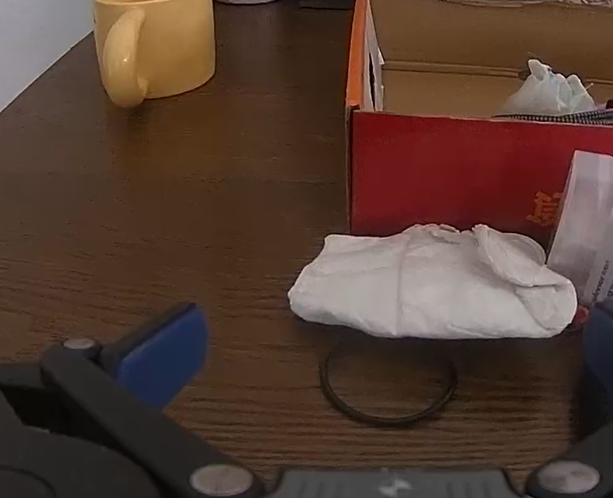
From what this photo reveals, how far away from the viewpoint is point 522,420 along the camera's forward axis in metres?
0.206

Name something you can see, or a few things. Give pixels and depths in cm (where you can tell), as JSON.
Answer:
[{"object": "white cloth", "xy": [431, 285], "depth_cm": 22.8}, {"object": "yellow mug", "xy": [154, 37], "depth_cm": 39.0}, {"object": "black ring", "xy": [387, 380]}, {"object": "brown table", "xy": [84, 201], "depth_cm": 32.5}]

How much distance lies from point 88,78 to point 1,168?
0.461 ft

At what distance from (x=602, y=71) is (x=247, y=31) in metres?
0.330

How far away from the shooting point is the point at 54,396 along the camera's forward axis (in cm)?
9.0

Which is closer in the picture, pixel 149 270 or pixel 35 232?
pixel 149 270

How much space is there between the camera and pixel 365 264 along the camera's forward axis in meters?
0.254

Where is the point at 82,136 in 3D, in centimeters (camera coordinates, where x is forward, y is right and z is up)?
(38.5, -15.6, 7.2)

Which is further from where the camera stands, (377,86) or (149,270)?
(377,86)

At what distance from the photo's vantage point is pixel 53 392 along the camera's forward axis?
0.296 feet

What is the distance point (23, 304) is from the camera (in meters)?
0.260

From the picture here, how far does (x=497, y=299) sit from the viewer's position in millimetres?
214

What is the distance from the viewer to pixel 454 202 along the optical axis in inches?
10.54

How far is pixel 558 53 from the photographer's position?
43.1 centimetres

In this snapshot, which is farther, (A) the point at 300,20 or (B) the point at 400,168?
(A) the point at 300,20

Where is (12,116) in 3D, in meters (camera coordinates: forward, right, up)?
(0.410, -0.230, 0.092)

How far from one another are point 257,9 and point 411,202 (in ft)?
1.354

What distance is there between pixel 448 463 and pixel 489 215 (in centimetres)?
12.5
